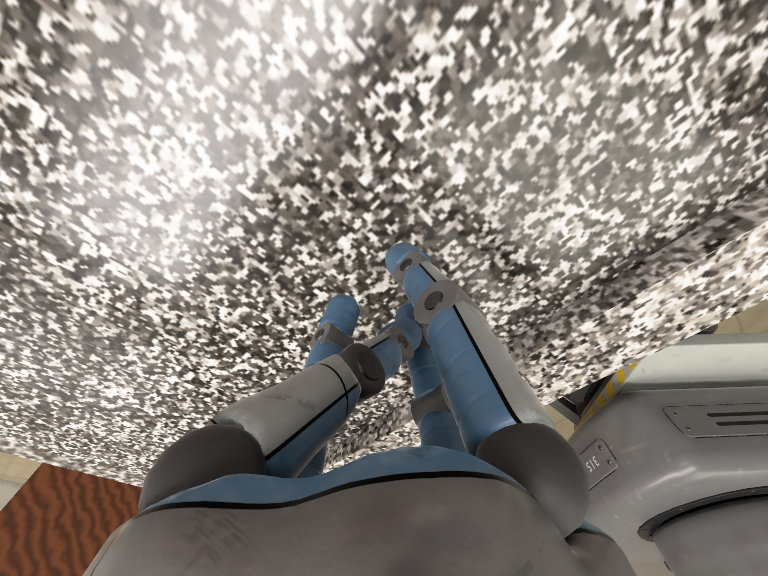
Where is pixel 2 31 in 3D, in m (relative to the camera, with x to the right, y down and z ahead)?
(-0.154, -0.104, 0.117)

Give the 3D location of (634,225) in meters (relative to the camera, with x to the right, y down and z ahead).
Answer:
(0.154, -0.038, 0.177)

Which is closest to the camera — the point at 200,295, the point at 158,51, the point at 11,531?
the point at 158,51

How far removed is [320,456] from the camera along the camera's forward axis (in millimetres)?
89

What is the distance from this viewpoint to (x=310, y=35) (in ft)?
0.397

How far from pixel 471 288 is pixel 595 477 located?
25.4 centimetres

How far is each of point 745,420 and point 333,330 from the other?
0.368 meters

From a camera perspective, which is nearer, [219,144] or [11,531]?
[219,144]

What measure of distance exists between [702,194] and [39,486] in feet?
6.113

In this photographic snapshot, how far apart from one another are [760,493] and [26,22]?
55.2cm

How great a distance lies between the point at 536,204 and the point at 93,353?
332 mm

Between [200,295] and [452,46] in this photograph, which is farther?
[200,295]

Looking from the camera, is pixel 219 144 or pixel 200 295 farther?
pixel 200 295

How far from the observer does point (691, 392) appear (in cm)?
27.4

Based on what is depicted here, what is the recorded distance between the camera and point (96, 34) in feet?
0.388

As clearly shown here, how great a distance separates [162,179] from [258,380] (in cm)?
16.7

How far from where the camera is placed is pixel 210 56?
0.406ft

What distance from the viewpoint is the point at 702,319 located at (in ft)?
0.649

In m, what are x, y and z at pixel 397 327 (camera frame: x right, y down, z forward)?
(0.005, 0.015, 0.109)

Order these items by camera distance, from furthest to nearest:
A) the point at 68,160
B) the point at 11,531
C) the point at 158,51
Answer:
the point at 11,531, the point at 68,160, the point at 158,51

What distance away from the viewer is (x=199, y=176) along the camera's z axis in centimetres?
15.1

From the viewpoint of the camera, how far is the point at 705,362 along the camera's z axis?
10.93 inches

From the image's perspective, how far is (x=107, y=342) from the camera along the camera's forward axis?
21.6 centimetres
